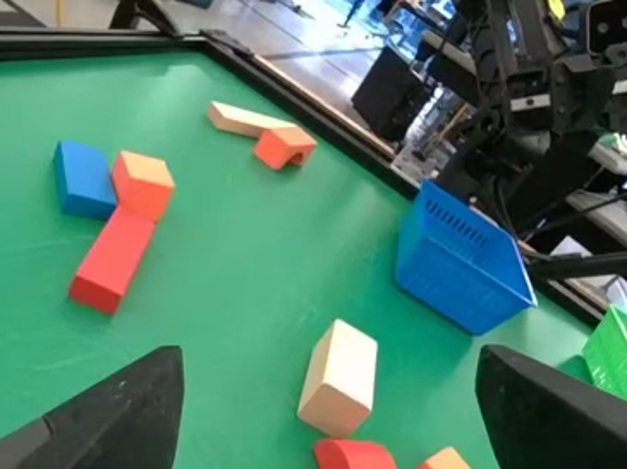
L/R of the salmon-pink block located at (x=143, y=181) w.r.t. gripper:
left
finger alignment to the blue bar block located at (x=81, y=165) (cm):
13.5 to the left, 0.4 up
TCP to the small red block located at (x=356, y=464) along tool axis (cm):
12.0
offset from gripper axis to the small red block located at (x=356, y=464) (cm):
2.6 to the right, 11.6 down
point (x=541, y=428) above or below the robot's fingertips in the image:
below
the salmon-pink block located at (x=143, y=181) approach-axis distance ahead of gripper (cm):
24.2
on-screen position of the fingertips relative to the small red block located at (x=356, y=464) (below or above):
above
